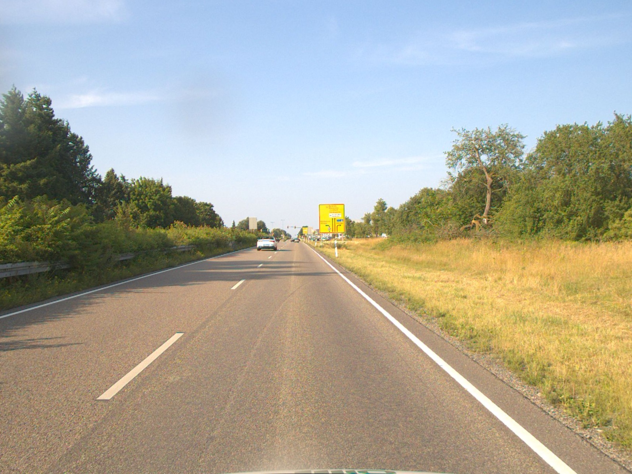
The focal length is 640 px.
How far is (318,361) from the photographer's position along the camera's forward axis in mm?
7752

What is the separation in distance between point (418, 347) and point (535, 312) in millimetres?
4821

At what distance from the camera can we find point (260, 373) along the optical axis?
7115 millimetres

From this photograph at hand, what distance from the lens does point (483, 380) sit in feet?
22.3

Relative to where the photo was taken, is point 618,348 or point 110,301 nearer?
point 618,348

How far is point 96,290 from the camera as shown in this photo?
17168 mm

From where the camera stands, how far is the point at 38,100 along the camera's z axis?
74006 mm

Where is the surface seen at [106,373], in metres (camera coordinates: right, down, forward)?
(-2.31, 1.43, 7.04)

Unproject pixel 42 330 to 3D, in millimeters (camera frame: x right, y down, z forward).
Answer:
(-4350, 1416, 10107)

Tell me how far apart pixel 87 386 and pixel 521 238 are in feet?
128

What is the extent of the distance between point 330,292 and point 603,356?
30.8 ft

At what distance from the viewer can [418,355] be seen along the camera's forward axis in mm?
8194

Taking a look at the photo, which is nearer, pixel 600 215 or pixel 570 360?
pixel 570 360

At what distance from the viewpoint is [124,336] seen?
951cm

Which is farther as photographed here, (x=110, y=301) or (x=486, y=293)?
(x=486, y=293)

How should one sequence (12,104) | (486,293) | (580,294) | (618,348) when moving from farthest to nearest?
(12,104)
(486,293)
(580,294)
(618,348)

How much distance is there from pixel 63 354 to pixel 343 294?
9614mm

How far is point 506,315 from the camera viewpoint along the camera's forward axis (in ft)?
39.3

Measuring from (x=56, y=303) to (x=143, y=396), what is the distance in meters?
9.04

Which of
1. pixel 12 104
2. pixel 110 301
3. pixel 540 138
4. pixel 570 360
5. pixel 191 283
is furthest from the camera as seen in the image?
pixel 12 104

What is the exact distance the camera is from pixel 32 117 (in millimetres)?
65842

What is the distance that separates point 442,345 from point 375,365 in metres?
1.80

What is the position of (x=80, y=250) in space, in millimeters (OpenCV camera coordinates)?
(-7054, 384, 19030)
